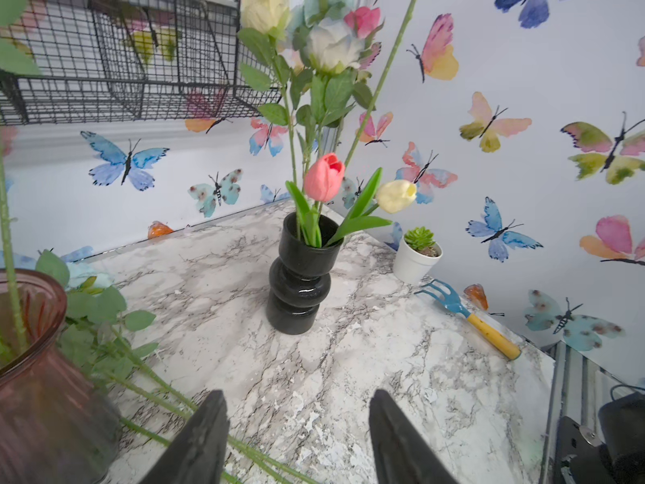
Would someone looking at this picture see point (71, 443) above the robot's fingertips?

no

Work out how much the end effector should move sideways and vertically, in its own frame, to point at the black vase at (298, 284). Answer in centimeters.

right 0.8 cm / down 14.7 cm

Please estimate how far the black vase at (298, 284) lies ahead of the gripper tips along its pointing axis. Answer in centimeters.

28.1 cm

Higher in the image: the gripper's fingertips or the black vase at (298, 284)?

the black vase at (298, 284)

